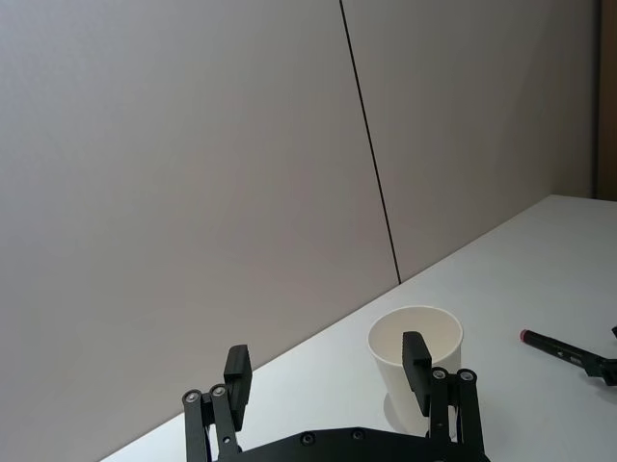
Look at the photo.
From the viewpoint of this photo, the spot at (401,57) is 579 millimetres away.
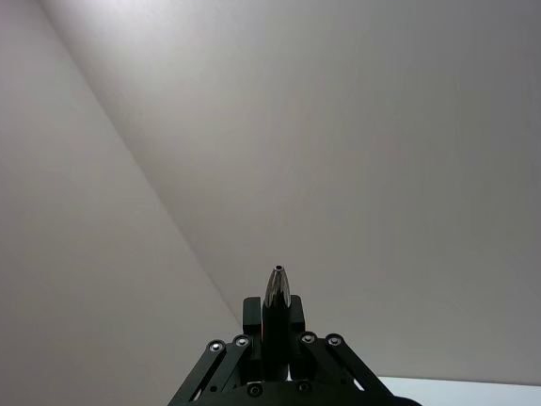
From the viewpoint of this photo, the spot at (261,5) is 518 millimetres away.
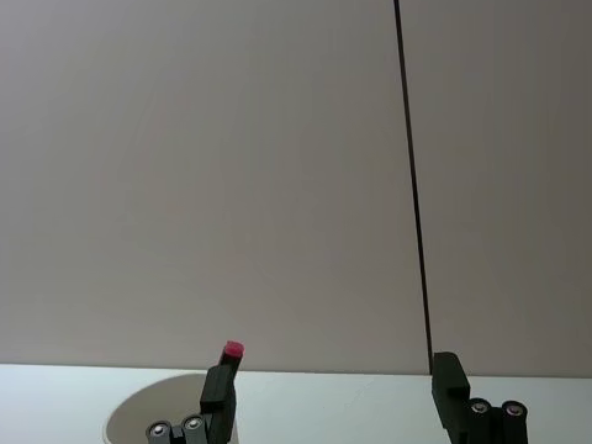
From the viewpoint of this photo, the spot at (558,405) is 497 millimetres away.
